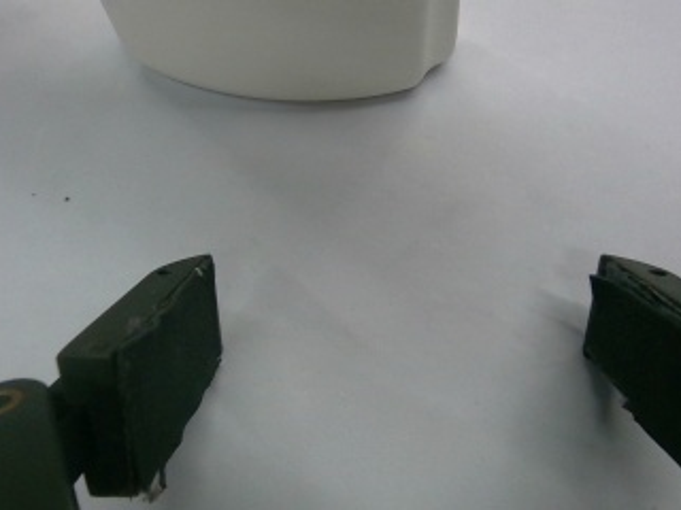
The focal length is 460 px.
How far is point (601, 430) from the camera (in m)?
0.094
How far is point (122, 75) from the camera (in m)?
0.140
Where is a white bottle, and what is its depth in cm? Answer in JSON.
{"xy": [292, 49], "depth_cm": 11.7}
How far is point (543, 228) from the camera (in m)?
0.115
